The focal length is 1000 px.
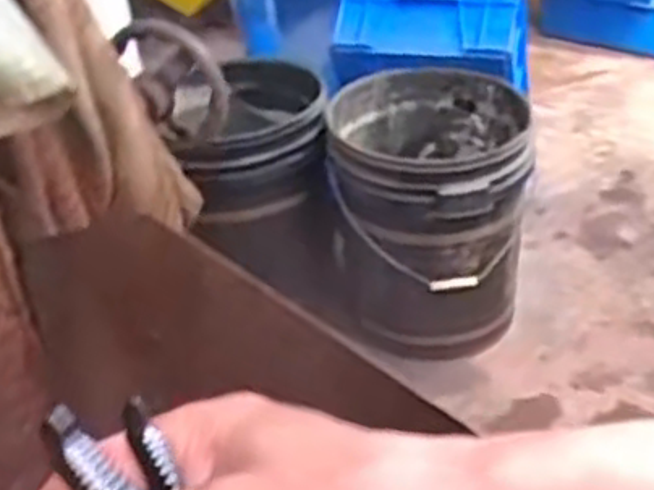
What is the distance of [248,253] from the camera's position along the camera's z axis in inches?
74.32

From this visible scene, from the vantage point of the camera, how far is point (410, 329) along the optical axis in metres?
1.951

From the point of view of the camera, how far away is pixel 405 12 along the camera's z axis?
78.90 inches

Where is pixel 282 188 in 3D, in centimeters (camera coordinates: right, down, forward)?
(-7.9, -10.2, 181.2)

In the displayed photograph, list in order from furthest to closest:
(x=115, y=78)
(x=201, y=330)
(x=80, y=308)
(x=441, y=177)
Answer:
(x=441, y=177), (x=115, y=78), (x=80, y=308), (x=201, y=330)

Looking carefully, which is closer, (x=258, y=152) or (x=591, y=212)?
(x=258, y=152)

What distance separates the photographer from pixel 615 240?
7.469ft

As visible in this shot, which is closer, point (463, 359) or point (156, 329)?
point (156, 329)

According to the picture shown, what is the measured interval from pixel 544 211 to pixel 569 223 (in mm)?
65

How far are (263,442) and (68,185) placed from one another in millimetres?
413

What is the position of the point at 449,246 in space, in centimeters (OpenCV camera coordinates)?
(21.6, 0.3, 175.8)

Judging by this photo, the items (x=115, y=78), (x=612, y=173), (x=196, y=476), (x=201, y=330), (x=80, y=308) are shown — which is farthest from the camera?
(x=612, y=173)

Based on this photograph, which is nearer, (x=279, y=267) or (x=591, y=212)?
(x=279, y=267)

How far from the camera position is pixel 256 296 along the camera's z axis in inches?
18.60

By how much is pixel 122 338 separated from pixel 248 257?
1.349 metres

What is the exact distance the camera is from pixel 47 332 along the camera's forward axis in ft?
1.863

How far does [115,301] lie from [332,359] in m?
0.135

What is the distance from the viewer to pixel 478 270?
1.805 meters

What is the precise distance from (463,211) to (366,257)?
0.309 metres

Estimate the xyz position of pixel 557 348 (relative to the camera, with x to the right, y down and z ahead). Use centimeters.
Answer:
(45.0, 20.3, 193.1)

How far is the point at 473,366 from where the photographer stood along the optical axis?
1925 millimetres

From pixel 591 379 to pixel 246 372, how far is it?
150.8cm

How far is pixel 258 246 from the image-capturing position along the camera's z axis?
73.90 inches
